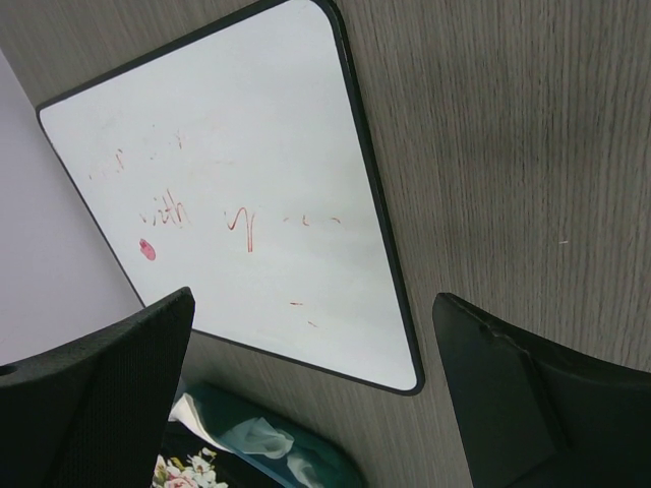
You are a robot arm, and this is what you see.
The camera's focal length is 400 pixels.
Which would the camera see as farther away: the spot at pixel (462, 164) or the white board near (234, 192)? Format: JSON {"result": "white board near (234, 192)"}
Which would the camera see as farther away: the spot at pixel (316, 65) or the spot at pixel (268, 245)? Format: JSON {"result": "spot at pixel (268, 245)"}
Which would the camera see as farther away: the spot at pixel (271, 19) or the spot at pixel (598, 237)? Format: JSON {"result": "spot at pixel (271, 19)"}
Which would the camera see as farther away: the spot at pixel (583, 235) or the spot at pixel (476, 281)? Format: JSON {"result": "spot at pixel (476, 281)"}
